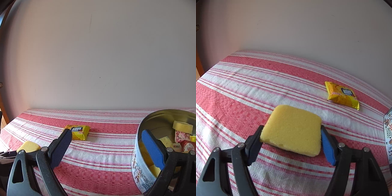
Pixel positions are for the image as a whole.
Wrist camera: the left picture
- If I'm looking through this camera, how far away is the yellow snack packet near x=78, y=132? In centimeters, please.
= 23.2
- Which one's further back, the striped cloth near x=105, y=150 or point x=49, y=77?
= point x=49, y=77
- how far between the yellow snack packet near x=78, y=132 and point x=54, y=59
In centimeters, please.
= 33.4
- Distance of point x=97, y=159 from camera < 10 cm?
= No
